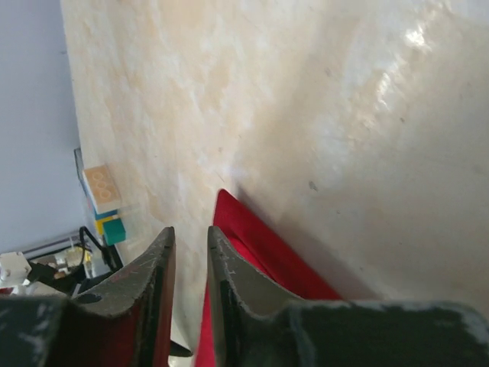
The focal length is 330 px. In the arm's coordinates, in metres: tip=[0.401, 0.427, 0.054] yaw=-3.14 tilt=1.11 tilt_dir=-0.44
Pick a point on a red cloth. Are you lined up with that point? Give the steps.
Red cloth: at (257, 242)
Going straight down, the gripper lands at: (240, 216)
Error right in the image ~ 0.016 m
Error up in the image ~ -0.005 m
Image right, in the arm's axes = (cos(yaw), sin(yaw)) = (cos(-3.14), sin(-3.14)) = (-1.000, -0.002)
Image up, in the arm's axes = (-sin(yaw), cos(yaw)) = (0.002, -1.000)
Move = error right * image right + error up * image up = 0.016 * (-1.000, -0.002) + (-0.005) * (0.002, -1.000) = (-0.016, 0.005) m
Goal = tip + move = (0.401, 0.427) + (-0.016, 0.005) = (0.385, 0.432) m
Distance to move = sqrt((-0.016)**2 + 0.005**2) = 0.017 m
Lined up (within 0.02 m)? 0.017 < 0.02, so yes
